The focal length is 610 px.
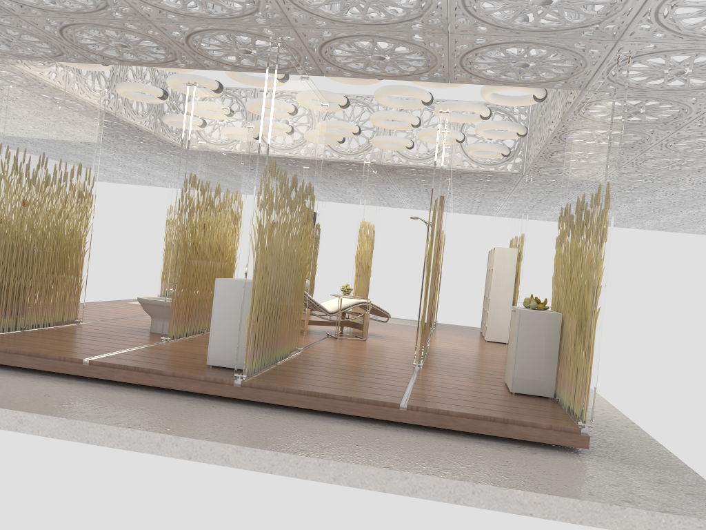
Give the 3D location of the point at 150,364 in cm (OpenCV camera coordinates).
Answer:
(-161, 79, 486)

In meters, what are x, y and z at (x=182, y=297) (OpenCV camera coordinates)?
(-1.76, 0.33, 6.29)

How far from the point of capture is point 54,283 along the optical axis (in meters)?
6.20

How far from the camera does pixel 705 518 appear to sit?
10.4ft

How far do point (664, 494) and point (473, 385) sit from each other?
2100 mm

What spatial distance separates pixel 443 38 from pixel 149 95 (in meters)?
5.51

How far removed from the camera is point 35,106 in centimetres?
567

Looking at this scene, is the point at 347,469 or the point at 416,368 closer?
the point at 347,469

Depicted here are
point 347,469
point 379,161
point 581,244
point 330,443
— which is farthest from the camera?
point 379,161

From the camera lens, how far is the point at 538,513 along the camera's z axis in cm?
329

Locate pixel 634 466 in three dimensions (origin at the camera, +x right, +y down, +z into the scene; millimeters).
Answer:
(1840, 1317, 3994)

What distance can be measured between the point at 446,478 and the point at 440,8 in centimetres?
309

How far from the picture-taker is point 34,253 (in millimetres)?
5869

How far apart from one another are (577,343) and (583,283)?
0.44 meters

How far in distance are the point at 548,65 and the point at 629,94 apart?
1058 mm

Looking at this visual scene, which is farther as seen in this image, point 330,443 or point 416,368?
point 416,368

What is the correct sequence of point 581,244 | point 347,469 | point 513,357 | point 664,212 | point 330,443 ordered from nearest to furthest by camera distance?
1. point 347,469
2. point 330,443
3. point 581,244
4. point 513,357
5. point 664,212

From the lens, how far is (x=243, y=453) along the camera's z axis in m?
3.56

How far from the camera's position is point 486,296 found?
10.4 m

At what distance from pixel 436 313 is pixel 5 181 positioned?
22.7 feet

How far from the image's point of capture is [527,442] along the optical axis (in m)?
4.34

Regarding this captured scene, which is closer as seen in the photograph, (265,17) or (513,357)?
(265,17)

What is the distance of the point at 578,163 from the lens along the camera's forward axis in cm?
520
